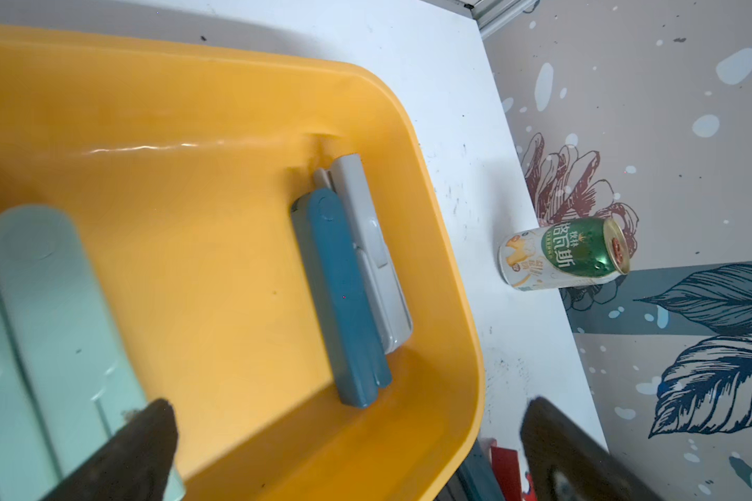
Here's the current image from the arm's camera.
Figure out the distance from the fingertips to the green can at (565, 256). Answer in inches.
Approximately 14 inches

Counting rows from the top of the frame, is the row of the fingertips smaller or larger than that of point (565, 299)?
Larger

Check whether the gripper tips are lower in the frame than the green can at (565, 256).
Yes

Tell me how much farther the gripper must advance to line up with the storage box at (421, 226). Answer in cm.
Approximately 17 centimetres

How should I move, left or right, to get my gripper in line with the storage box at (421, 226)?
Right

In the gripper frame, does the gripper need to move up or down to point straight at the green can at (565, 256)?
Down

